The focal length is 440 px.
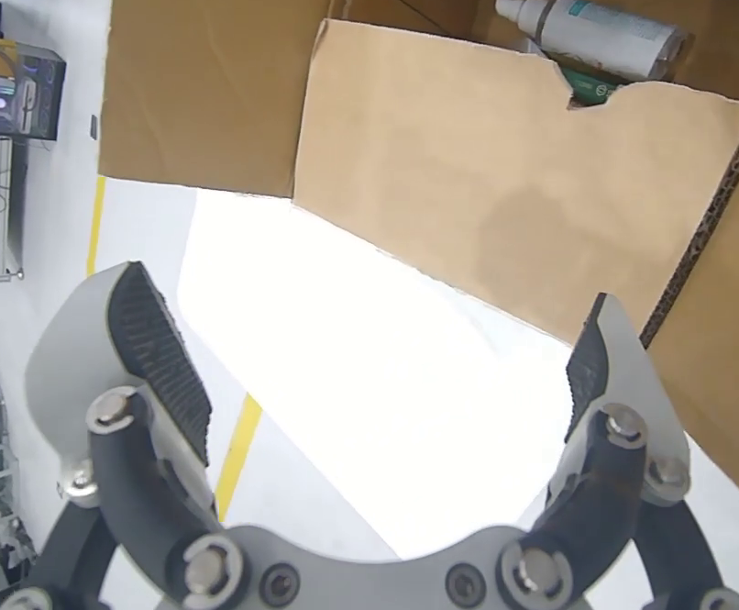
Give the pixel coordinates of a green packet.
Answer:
(586, 91)

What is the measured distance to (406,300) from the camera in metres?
0.459

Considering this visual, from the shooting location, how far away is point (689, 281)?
17.5cm

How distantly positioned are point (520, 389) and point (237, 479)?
5.604 ft

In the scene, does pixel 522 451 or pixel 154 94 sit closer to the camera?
pixel 154 94

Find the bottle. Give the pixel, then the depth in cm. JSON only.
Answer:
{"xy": [596, 32], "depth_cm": 28.4}

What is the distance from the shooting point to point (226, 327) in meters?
0.660

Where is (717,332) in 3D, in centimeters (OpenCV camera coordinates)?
(14.1, 1.1, 17.1)

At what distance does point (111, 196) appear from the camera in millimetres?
2160

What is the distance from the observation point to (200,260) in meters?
0.676

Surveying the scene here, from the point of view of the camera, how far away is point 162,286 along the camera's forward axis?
1.971 metres

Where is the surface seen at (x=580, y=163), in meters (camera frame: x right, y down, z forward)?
(0.094, -0.062, 0.188)

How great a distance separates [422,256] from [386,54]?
11.6 cm

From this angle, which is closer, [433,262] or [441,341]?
[433,262]

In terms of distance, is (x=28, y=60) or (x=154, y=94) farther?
(x=28, y=60)

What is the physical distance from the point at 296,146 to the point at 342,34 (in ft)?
0.257

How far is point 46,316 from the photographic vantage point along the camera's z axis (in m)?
2.973

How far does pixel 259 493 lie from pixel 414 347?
60.32 inches

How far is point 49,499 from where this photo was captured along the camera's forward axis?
11.690ft
